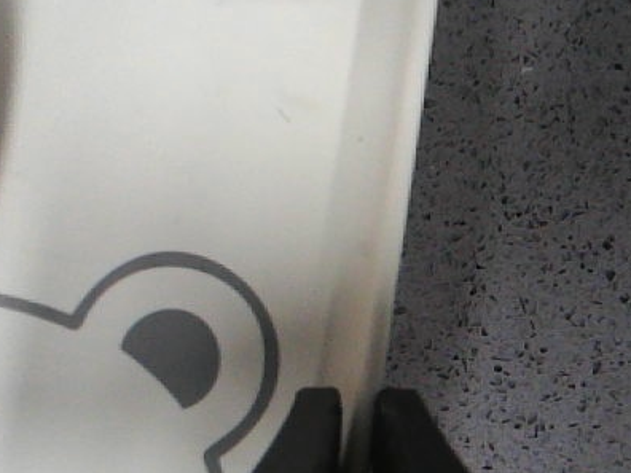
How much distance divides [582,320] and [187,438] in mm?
117

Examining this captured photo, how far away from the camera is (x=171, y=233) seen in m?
0.156

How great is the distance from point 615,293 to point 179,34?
0.136 metres

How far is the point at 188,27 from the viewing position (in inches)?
6.19

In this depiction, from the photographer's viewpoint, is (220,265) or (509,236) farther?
(509,236)

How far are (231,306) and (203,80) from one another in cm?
4.5

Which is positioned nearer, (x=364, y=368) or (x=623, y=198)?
(x=364, y=368)

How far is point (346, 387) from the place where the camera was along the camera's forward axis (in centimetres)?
14.8

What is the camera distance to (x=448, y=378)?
0.706ft

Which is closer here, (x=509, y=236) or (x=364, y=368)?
(x=364, y=368)

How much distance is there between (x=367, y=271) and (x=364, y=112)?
3.1 centimetres

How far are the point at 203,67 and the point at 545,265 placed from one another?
0.113 m

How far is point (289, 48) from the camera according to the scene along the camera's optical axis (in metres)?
0.156

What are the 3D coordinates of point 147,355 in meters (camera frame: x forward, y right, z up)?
(0.154, -0.032, -0.023)

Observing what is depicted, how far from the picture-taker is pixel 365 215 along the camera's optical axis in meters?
0.155

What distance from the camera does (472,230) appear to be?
0.726 feet

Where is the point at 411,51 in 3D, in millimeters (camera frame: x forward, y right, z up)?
(149, 18, 35)

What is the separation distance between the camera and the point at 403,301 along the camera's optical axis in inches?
8.58

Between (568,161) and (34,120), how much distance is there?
142mm

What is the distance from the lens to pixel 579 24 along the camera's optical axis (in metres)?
0.229

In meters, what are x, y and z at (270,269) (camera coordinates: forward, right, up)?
(0.154, -0.009, -0.007)
